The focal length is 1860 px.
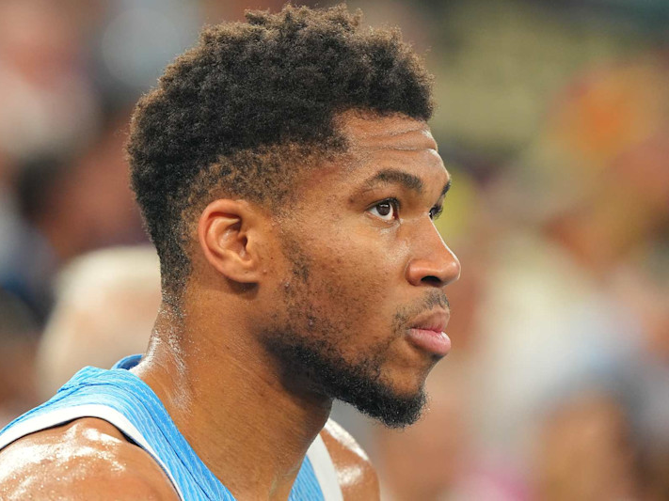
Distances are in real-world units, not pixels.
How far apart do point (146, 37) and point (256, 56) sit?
4.91 meters

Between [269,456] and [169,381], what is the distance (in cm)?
30

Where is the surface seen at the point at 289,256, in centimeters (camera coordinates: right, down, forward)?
(-10, 1, 406)

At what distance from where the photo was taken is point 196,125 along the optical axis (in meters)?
4.15

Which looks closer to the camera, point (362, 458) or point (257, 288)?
point (257, 288)

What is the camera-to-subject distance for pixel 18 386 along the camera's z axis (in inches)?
304

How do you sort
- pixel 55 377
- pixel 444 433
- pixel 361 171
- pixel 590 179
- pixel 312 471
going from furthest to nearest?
pixel 590 179, pixel 444 433, pixel 55 377, pixel 312 471, pixel 361 171

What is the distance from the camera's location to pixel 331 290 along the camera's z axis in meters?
4.02

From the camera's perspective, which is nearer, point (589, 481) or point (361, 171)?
point (361, 171)

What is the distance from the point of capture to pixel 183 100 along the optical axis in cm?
428

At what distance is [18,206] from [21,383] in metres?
0.80

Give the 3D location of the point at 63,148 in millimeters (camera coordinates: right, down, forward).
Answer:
(-1233, -462, 8460)

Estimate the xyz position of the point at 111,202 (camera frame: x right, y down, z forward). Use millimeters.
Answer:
(-1053, -227, 8779)

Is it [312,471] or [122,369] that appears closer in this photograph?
[122,369]

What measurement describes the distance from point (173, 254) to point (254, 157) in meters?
0.35

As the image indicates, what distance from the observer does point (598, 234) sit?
38.3 ft

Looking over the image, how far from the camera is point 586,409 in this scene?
10.2 meters

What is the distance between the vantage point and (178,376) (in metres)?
4.13

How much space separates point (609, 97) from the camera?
1215 cm

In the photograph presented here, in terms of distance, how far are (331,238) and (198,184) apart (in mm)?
366

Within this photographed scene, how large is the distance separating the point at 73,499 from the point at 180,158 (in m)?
1.28

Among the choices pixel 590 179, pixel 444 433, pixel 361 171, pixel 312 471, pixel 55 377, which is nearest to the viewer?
pixel 361 171

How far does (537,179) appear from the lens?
38.1ft
